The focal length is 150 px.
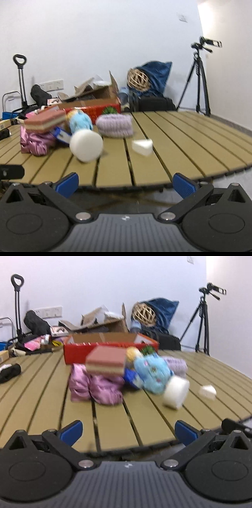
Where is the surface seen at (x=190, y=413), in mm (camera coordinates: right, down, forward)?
(127, 62, 261)

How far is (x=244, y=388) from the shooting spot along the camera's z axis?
37.9 cm

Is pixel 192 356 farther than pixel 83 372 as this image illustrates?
Yes

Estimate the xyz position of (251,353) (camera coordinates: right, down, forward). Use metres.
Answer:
(1.506, -0.364, 1.226)

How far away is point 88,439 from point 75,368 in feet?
0.453

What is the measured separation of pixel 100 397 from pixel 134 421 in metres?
0.075

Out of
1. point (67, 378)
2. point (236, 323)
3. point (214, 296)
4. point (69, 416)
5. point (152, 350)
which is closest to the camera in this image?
point (69, 416)

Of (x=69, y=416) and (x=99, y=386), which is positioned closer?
(x=69, y=416)

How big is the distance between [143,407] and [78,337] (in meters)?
0.512

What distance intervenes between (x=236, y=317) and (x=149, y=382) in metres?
1.827

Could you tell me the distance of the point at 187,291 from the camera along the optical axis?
114.8 centimetres

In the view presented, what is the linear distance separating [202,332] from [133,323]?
890mm

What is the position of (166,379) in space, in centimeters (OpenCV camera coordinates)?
(8.5, -0.6, 30.0)

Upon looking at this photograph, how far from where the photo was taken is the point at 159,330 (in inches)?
41.18

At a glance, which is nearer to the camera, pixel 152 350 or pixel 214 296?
pixel 152 350

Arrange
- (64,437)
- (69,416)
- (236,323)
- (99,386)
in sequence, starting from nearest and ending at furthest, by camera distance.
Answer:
(64,437), (69,416), (99,386), (236,323)

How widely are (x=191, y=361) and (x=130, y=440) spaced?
515 millimetres

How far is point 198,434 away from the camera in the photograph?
93 millimetres

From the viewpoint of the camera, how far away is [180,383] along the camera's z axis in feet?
0.825

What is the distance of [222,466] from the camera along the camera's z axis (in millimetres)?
47

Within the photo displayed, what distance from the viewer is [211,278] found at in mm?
1082

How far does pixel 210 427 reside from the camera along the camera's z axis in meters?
0.224

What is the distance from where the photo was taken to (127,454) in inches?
7.24
